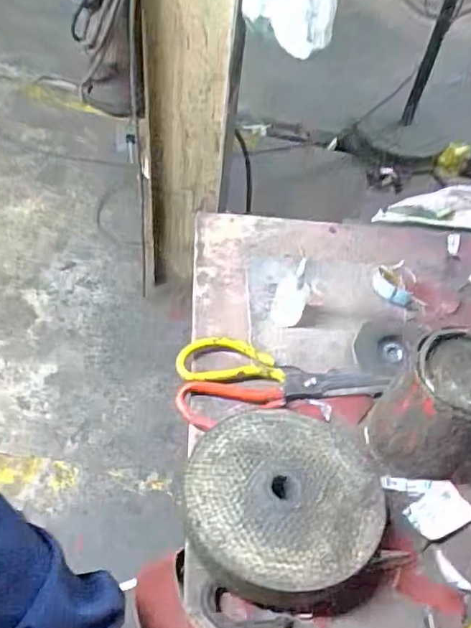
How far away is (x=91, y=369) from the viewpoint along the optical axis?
164.7 centimetres

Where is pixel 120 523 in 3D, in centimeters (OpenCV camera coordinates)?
(-30.6, 55.7, 138.6)

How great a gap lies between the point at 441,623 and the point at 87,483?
1.165 metres

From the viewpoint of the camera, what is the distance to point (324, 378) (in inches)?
22.77

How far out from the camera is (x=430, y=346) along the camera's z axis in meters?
0.484

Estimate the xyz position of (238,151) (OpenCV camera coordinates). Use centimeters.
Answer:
(0.6, -62.6, 229.6)

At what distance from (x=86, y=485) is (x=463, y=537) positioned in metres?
1.150

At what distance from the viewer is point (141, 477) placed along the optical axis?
144.9 centimetres

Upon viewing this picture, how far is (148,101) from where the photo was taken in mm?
1568

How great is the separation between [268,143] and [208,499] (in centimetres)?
238.0

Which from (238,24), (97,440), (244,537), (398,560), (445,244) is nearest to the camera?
(244,537)

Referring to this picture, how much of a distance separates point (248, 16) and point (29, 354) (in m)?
1.077

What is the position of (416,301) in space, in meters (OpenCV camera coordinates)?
(0.214, -0.012, 0.674)

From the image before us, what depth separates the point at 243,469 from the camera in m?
0.456

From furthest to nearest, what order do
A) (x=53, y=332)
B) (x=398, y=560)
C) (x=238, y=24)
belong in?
1. (x=53, y=332)
2. (x=238, y=24)
3. (x=398, y=560)

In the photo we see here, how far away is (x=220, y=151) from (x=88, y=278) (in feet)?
2.202

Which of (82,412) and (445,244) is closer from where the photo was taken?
(445,244)

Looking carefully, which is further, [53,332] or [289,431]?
[53,332]

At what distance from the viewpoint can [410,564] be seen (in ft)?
1.523

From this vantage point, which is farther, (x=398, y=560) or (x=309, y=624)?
(x=398, y=560)

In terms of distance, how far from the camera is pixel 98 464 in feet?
4.759

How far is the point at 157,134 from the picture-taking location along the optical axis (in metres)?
1.609

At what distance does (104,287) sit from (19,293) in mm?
283
